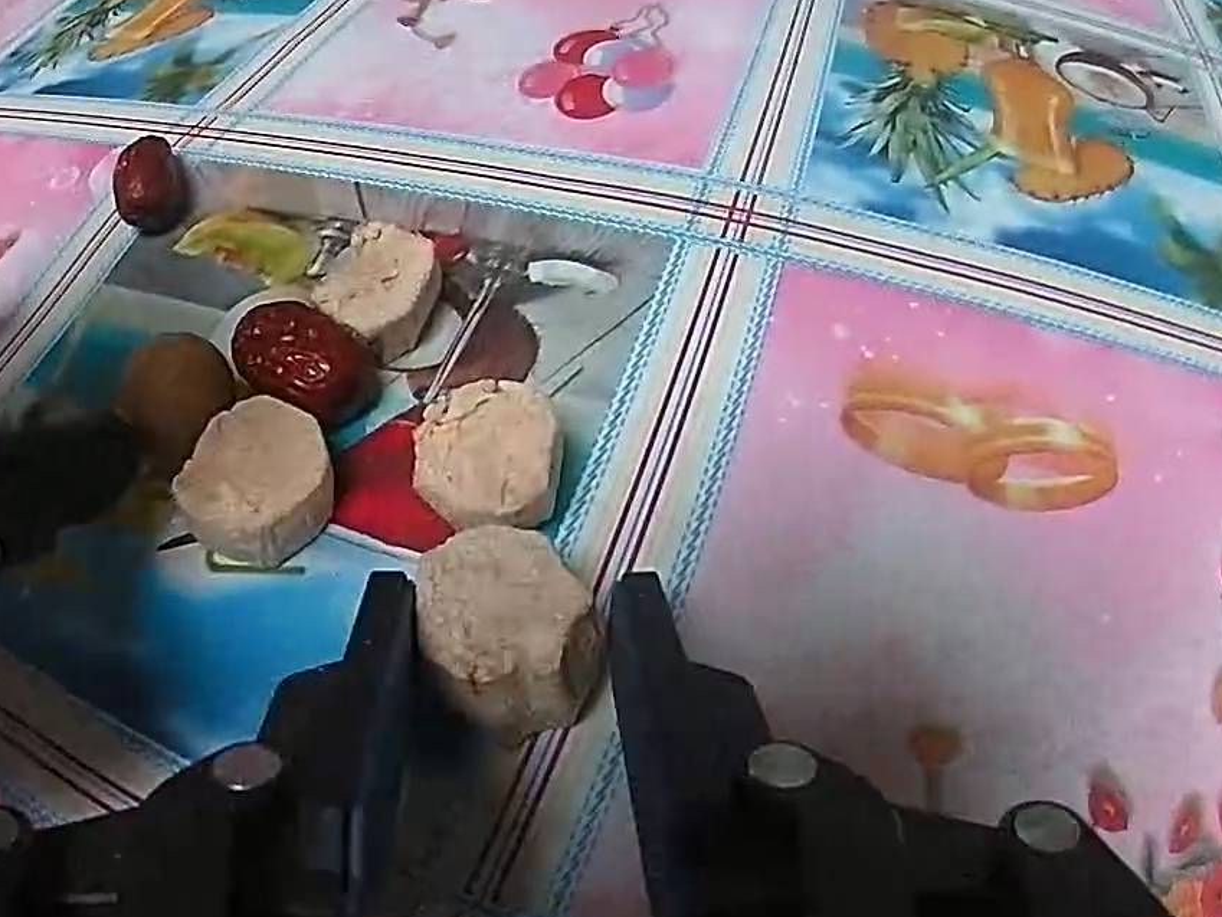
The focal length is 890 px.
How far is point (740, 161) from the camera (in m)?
0.193
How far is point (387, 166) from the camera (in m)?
0.203
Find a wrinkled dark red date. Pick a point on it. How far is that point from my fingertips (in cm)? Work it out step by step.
Where the fingertips would meet: pixel (521, 613), depth ≈ 12.9 cm
Wrinkled dark red date: pixel (295, 353), depth ≈ 14.9 cm
Forward = object depth - fingertip depth = 14.9 - 12.9 = 2.0 cm
Right of the fingertips ≈ -3.8 cm
Down from the fingertips ≈ -3.9 cm
Distance = √(forward² + right² + down²) = √(2.0² + (-3.8)² + (-3.9)²) = 5.8 cm
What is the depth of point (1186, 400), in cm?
13.9
